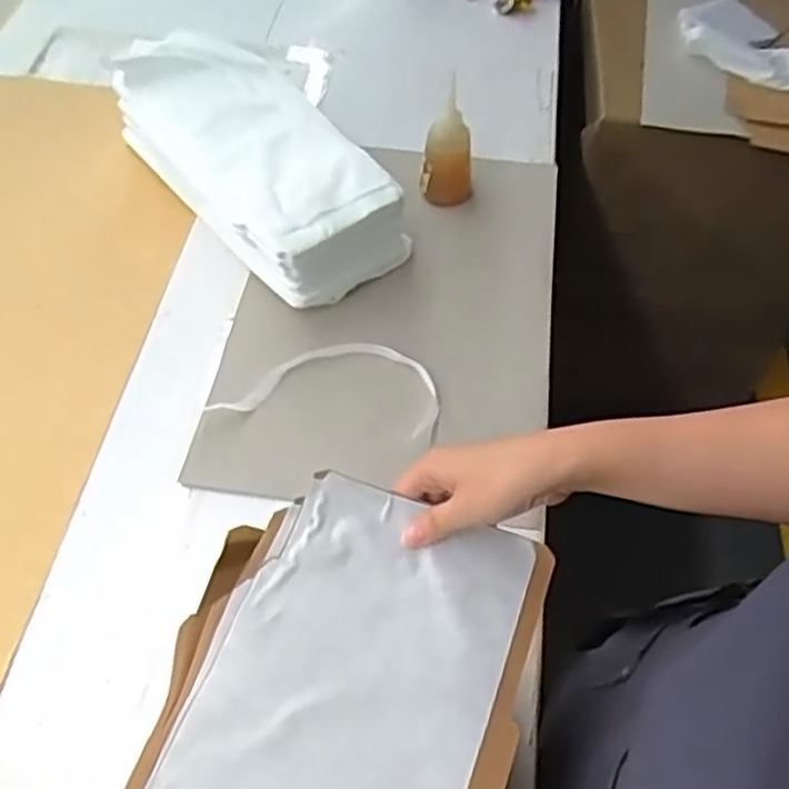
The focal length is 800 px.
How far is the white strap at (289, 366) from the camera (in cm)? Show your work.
Opposite edges: (206, 405), (436, 440)
True size ~ 24.7 cm
Apparent size = sqrt((436 - 206)**2 + (440 - 405)**2) = 233 px
Distance from the camera = focal length * true size / apparent size = 800 * 24.7 / 233 = 84.8 cm
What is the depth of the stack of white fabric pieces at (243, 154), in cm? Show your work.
Opposite edges: (137, 41), (376, 278)
True size ~ 40.7 cm
Apparent size = sqrt((376 - 137)**2 + (278 - 41)**2) = 337 px
Distance from the camera = focal length * true size / apparent size = 800 * 40.7 / 337 = 96.6 cm
